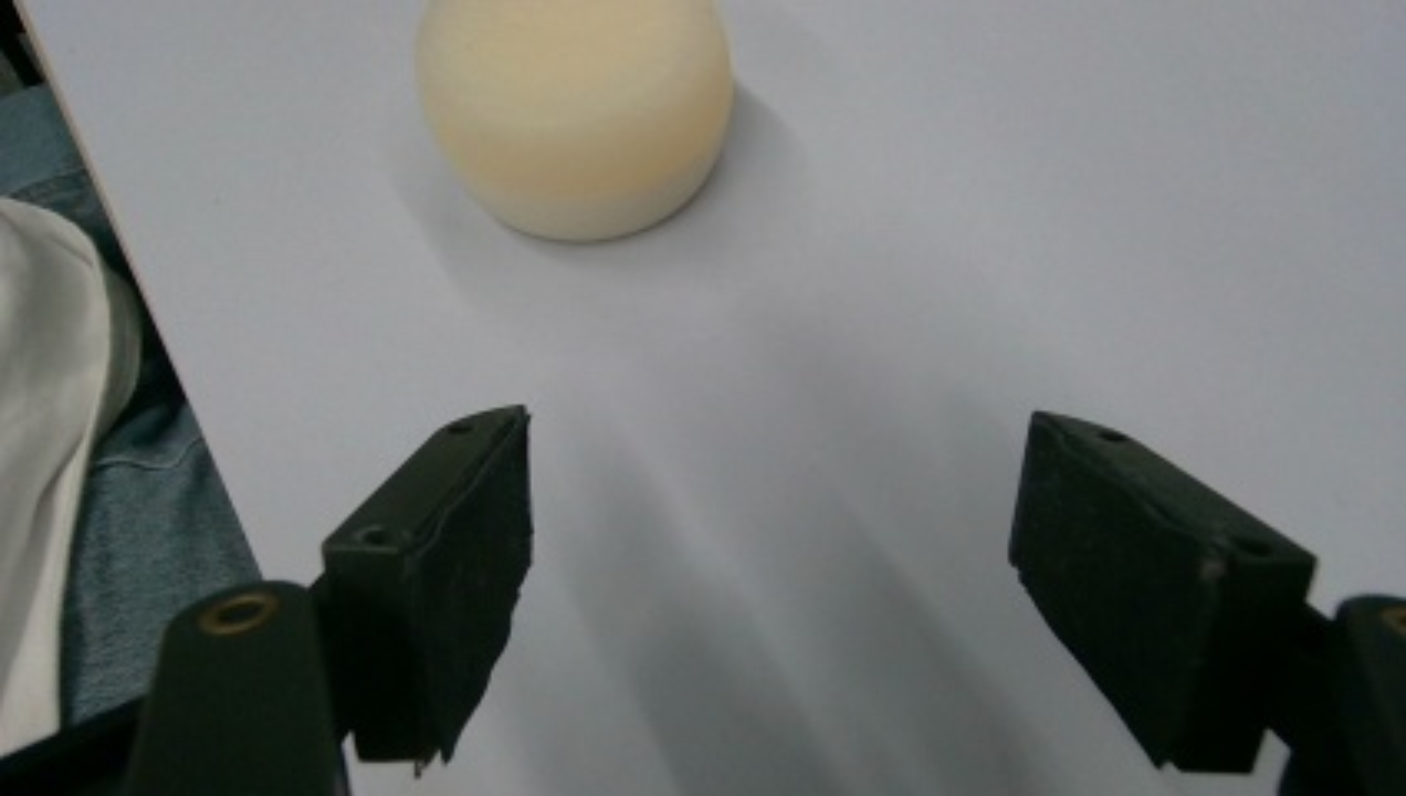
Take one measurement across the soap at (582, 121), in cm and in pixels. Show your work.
True span ≈ 6.1 cm
Edge pixels: (429, 121), (727, 121)
Span in the image = 727 - 429 = 298 px
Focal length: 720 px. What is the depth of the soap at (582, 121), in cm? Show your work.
Distance from the camera = focal length * true span / span in the image = 720 * 6.1 / 298 = 14.7 cm
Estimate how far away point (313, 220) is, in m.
0.172
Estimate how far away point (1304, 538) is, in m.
0.124
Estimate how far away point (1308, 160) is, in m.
0.160
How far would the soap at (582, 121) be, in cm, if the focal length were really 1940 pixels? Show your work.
Distance from the camera = focal length * true span / span in the image = 1940 * 6.1 / 298 = 39.7 cm
